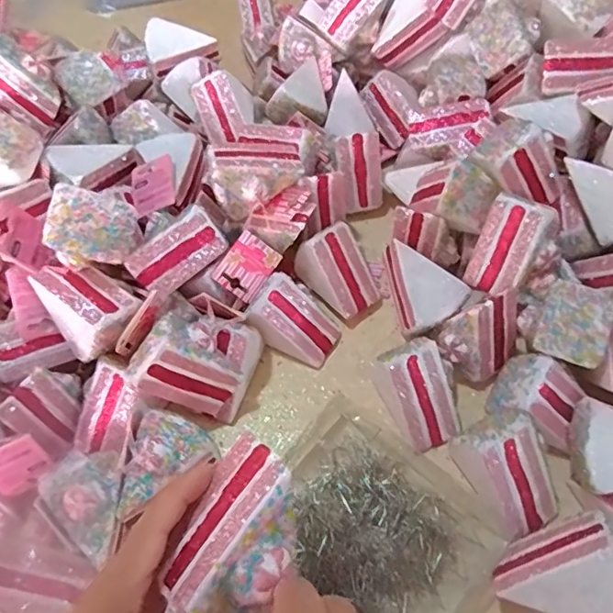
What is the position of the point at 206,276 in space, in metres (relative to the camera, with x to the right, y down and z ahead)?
(-0.097, -0.029, 0.521)

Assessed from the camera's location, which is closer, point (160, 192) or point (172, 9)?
point (160, 192)

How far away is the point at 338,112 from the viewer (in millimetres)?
675

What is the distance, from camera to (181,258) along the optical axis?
51.0 centimetres

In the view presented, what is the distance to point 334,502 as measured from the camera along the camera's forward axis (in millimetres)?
450

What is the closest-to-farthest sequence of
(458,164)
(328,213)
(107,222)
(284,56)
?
(107,222)
(458,164)
(328,213)
(284,56)

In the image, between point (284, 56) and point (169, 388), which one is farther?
point (284, 56)

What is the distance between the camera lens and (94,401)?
47.9 cm

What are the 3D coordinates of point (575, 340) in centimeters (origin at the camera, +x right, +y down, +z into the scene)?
(22.3, 2.8, 44.2)

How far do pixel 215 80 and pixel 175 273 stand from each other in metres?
0.258

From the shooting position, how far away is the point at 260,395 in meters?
0.526

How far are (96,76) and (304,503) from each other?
518 mm

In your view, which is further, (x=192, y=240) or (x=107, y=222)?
(x=192, y=240)

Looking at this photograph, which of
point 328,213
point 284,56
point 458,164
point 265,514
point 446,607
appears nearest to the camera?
point 265,514

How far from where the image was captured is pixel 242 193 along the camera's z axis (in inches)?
20.46

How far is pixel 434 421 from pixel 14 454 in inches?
14.05

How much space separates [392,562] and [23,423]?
327mm

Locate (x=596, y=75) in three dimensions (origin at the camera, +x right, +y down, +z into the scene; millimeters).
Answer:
(289, -230, 533)

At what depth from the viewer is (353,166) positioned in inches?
23.74

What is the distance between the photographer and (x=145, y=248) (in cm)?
49.9

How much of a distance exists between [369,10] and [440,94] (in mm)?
167

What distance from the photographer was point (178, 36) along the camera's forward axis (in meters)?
0.690

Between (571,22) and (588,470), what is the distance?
0.476 m
